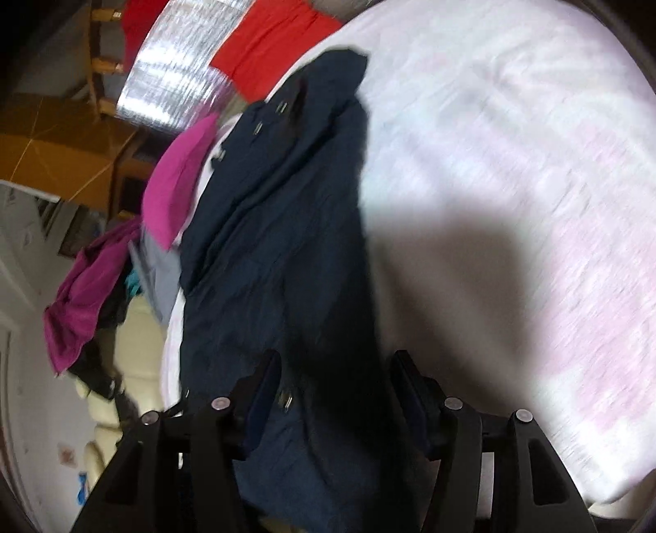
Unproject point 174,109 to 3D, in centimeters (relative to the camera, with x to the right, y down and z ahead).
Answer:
(-64.7, -73.2, 68.7)

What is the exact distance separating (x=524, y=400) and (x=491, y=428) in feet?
0.092

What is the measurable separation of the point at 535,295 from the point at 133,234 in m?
1.160

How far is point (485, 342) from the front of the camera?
9.2 cm

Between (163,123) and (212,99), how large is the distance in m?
0.249

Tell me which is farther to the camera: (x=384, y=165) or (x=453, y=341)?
(x=384, y=165)

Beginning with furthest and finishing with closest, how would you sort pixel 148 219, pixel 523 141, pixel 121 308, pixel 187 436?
pixel 121 308
pixel 148 219
pixel 523 141
pixel 187 436

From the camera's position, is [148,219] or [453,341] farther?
[148,219]

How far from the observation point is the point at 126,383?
623 mm

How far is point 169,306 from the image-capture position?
72.6 cm

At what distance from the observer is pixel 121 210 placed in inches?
34.20

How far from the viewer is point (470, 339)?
0.318ft

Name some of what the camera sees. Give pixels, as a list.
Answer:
- jacket [278, 254]
- purple garment [82, 296]

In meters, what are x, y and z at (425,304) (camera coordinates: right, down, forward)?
(0.044, 0.008, 0.115)

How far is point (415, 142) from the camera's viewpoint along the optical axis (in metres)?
0.134

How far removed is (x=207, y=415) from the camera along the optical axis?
67mm

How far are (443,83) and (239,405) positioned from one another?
225 millimetres

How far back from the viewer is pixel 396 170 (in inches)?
5.58
